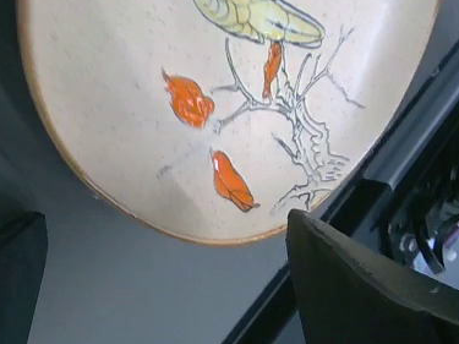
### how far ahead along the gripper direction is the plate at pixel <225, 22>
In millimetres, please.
Roughly 63 mm.

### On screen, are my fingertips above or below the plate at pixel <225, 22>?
Below.

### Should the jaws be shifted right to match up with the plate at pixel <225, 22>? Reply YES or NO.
YES

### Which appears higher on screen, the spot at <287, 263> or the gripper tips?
The gripper tips.

